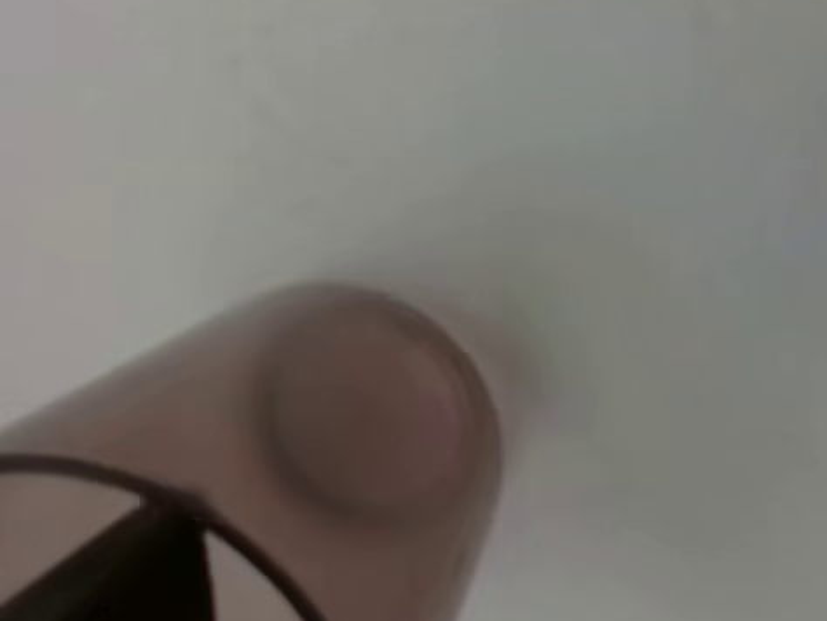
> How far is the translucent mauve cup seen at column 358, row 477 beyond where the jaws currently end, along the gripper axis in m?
approx. 0.073 m
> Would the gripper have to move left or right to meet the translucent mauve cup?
left
